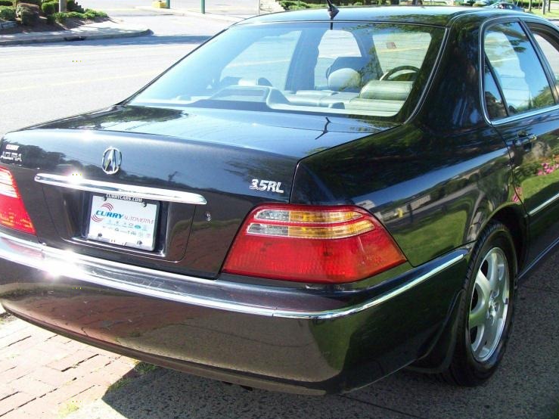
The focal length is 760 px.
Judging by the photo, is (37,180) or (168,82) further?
(168,82)

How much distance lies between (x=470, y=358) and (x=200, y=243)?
134 cm

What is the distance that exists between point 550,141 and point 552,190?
25 centimetres

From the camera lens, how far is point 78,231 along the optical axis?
2.94m

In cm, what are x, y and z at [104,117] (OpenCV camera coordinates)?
(-77, -40, 334)

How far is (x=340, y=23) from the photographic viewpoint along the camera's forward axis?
12.7 feet

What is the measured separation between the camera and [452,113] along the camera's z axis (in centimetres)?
319

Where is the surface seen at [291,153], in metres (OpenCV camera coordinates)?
(0.04, -0.19, 2.62)

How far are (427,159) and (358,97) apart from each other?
70 centimetres

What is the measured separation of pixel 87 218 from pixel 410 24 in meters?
1.83

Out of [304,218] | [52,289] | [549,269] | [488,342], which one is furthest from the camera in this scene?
[549,269]

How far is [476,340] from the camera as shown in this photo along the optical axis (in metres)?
3.35

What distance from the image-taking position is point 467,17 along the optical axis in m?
3.68

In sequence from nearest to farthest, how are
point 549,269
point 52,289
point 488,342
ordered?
point 52,289, point 488,342, point 549,269

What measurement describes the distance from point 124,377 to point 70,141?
1171mm

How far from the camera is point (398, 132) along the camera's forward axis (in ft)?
9.65

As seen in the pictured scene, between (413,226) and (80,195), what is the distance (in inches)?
49.3

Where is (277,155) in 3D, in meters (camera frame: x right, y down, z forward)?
(0.00, -0.19, 2.60)

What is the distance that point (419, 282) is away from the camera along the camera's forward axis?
8.89ft

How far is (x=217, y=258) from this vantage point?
2604mm

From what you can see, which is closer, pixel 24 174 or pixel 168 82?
pixel 24 174

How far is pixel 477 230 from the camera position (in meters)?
3.09

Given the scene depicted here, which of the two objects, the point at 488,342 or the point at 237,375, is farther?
the point at 488,342
